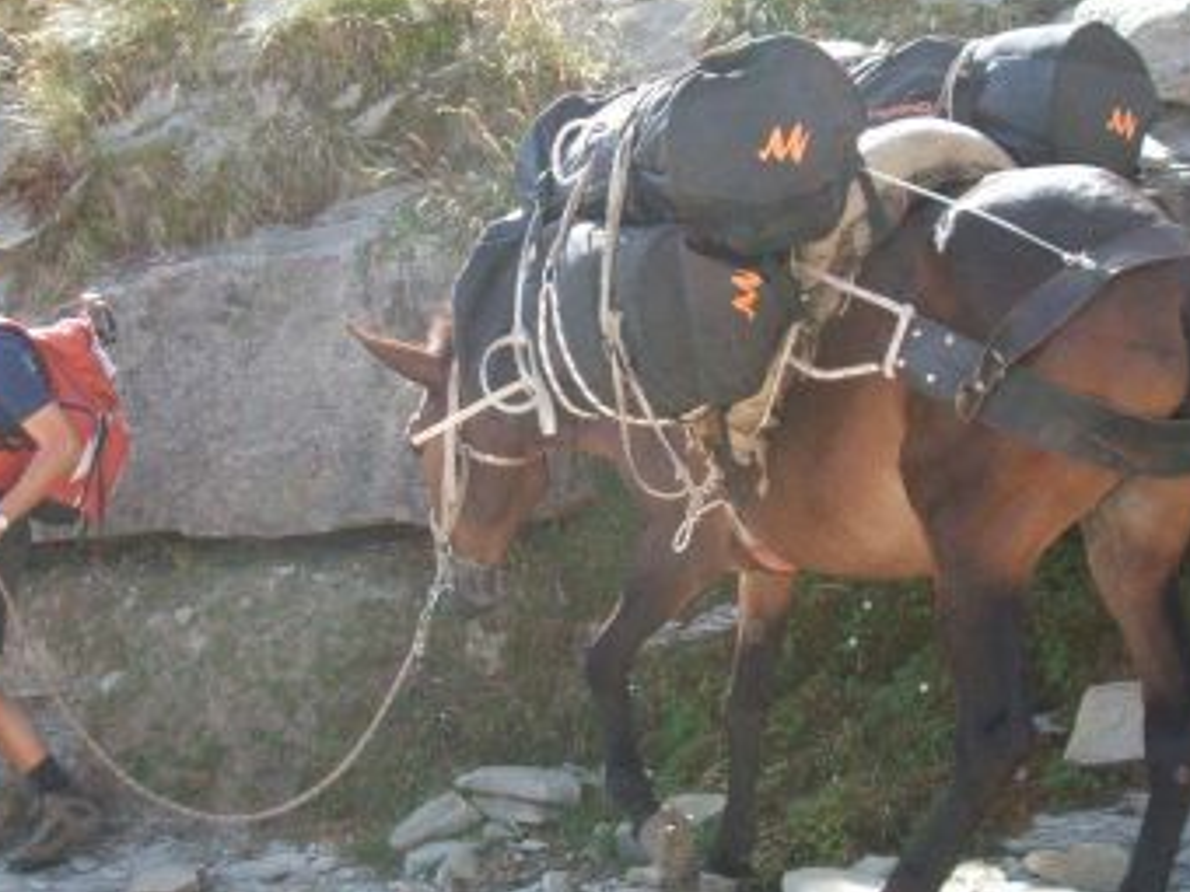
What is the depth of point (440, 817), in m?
6.633
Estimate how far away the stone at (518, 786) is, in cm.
667.2
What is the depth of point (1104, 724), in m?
6.051
